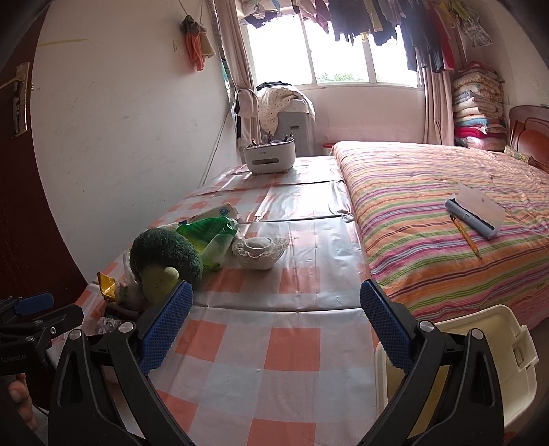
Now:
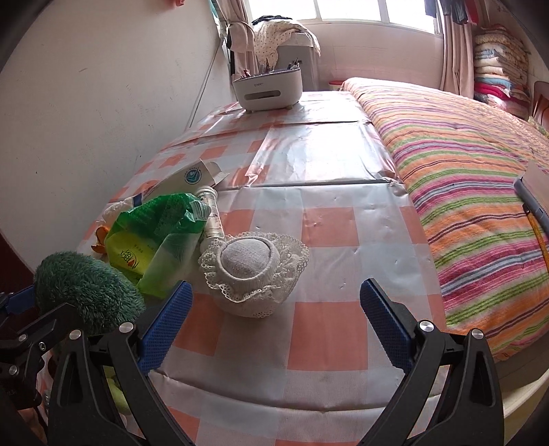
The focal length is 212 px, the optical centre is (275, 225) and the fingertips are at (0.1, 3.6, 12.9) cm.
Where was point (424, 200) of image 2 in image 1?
[369, 225]
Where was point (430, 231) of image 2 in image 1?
[370, 241]
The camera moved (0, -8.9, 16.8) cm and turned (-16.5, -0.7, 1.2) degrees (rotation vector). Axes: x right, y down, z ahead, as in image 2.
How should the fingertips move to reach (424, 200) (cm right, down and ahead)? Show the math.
Match in image 1: (369, 225)
Lens distortion: too large to triangulate
Estimated depth ~ 24.0 cm
Right of the camera ~ 20.7 cm
Down from the camera ~ -3.4 cm
From the fingertips = (right, down, depth) - fingertips = (20.7, -3.4, 24.0) - (0.1, 3.6, 12.9) = (20.6, -7.0, 11.1) cm
Between the fingers? no
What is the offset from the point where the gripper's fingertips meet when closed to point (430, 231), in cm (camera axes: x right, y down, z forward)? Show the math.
Match in image 1: (370, 241)
Lens distortion: too large to triangulate
Estimated depth ~ 21.2 cm
Right of the camera ~ 19.4 cm
Down from the camera ~ 0.7 cm
From the fingertips = (right, down, depth) - fingertips = (19.4, 0.7, 21.2) - (0.1, 3.6, 12.9) = (19.3, -2.9, 8.3) cm
Between the fingers? no
